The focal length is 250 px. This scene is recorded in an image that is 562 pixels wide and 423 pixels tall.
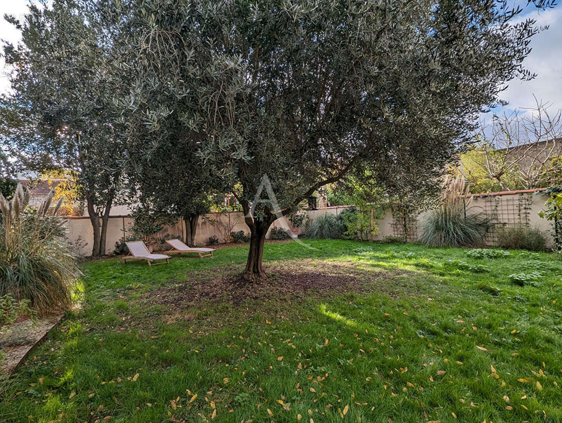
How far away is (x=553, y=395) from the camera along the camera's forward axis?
1896 mm

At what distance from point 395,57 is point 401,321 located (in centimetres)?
320

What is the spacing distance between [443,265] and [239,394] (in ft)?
18.5

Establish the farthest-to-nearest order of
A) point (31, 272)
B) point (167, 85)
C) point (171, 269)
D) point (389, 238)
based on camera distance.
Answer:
1. point (389, 238)
2. point (171, 269)
3. point (31, 272)
4. point (167, 85)

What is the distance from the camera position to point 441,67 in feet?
9.76

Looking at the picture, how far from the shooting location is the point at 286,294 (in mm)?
4273

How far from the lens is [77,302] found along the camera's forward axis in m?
3.98

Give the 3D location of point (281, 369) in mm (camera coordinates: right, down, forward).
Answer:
(0, 1476, 2307)

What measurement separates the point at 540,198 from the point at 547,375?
24.3ft

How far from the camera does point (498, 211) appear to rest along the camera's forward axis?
7.86 metres

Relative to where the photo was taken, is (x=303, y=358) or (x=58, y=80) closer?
(x=303, y=358)

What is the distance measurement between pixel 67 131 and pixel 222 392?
6768 mm

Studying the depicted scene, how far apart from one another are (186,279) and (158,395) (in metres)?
3.67

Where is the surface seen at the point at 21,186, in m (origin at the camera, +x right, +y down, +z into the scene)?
(-3.41, -0.33, 3.24)

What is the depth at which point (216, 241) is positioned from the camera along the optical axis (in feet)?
38.1

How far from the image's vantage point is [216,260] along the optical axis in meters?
7.55

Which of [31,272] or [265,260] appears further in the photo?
[265,260]

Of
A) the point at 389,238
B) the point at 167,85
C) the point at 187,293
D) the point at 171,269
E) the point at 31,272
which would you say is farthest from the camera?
the point at 389,238

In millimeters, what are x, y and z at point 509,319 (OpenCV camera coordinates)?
(2905, 1372, 3129)

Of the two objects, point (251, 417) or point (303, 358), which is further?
point (303, 358)

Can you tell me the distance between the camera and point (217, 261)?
23.9ft

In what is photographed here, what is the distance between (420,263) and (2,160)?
11622 mm

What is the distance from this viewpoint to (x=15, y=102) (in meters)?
6.73
